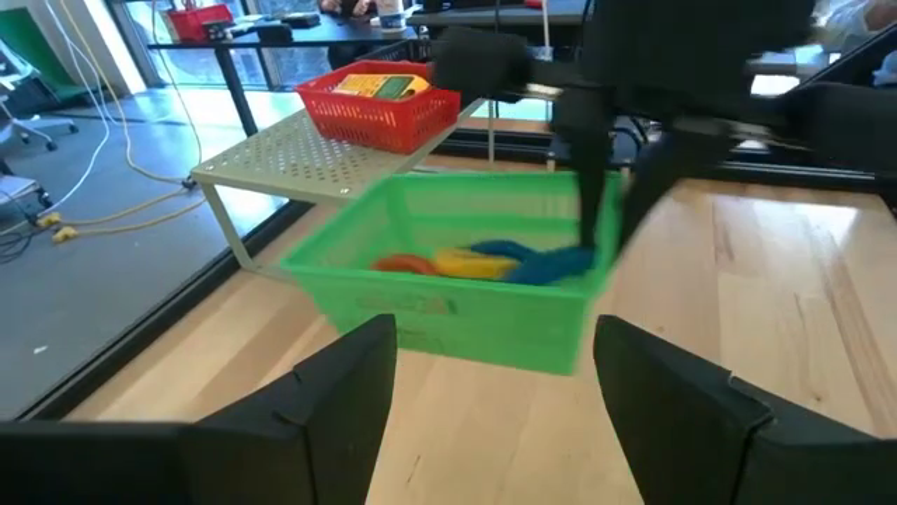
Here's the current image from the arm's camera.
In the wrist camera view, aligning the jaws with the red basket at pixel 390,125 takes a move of 2.8 inches to the left and 1.0 inches up.
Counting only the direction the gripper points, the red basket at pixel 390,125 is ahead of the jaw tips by 13.9 inches.
